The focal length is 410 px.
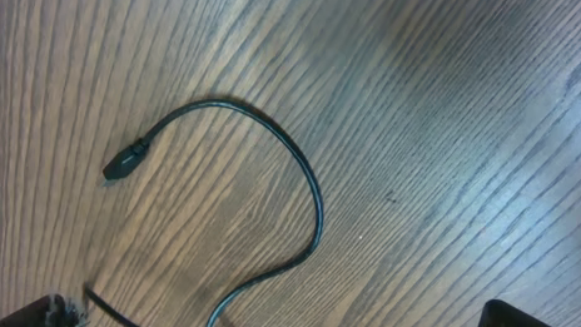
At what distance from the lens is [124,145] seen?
10.49 inches

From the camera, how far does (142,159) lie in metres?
0.268

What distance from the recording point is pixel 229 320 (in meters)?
0.321

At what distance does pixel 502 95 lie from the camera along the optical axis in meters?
0.214

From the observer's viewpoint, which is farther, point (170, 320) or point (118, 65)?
point (170, 320)

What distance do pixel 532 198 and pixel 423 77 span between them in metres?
0.098

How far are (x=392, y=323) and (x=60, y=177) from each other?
0.861 ft

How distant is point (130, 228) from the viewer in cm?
29.7

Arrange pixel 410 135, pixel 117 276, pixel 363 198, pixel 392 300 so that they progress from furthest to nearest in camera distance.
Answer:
pixel 117 276
pixel 392 300
pixel 363 198
pixel 410 135

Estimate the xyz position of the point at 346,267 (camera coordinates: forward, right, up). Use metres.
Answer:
(0.279, 0.038, -0.072)

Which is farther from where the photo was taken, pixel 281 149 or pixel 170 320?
pixel 170 320

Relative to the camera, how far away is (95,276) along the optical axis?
326mm

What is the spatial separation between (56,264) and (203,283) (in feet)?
0.418

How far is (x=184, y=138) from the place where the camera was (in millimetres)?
257

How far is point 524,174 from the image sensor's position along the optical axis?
23.1cm

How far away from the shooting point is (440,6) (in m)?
0.201

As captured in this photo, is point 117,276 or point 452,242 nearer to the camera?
point 452,242

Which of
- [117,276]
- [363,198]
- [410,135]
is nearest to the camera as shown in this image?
[410,135]

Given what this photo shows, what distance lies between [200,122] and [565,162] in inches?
8.22

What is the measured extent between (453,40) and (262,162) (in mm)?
127

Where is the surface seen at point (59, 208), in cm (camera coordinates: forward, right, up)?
(30.0, -17.4, -3.4)

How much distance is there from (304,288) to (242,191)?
0.089 m

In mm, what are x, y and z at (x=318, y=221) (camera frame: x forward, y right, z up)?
(266, 18, -38)
